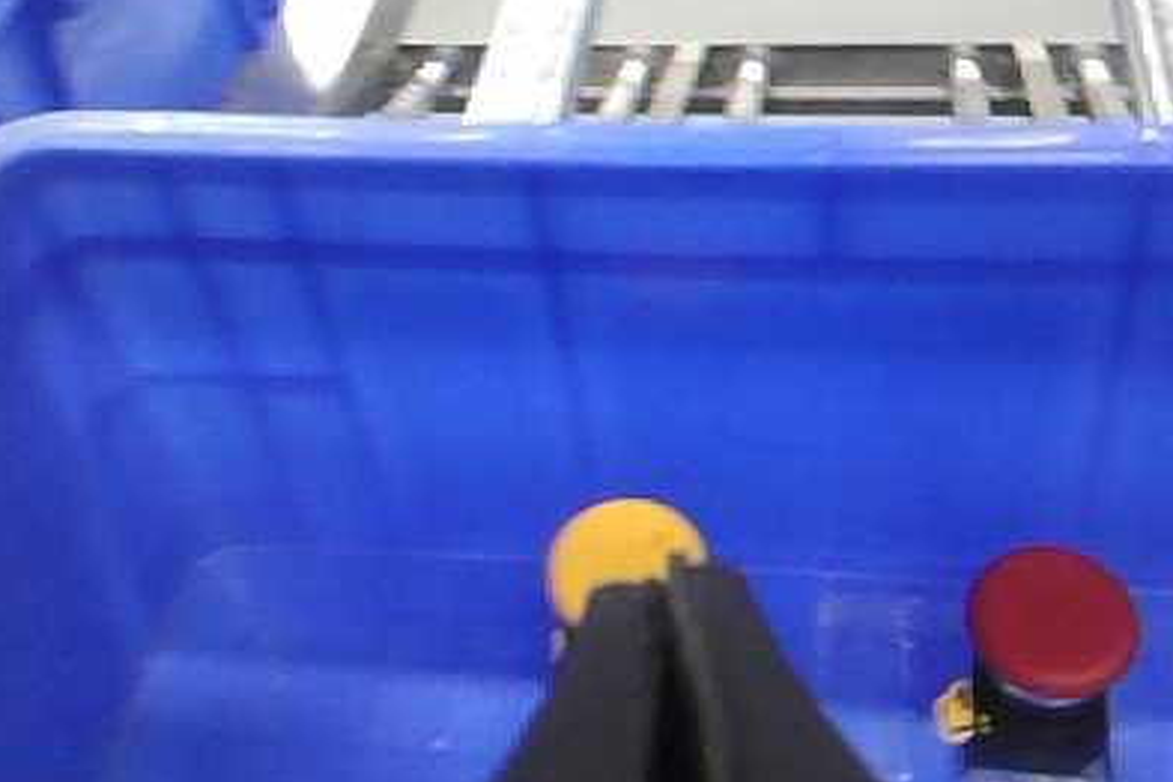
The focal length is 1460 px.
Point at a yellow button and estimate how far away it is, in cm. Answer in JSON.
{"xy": [622, 541], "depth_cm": 34.7}
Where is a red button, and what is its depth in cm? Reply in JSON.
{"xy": [1052, 616], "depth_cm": 32.7}
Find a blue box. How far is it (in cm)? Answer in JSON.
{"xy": [123, 622], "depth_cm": 40.9}
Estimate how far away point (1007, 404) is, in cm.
36.5
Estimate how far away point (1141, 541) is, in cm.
39.4
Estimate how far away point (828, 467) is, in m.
0.39
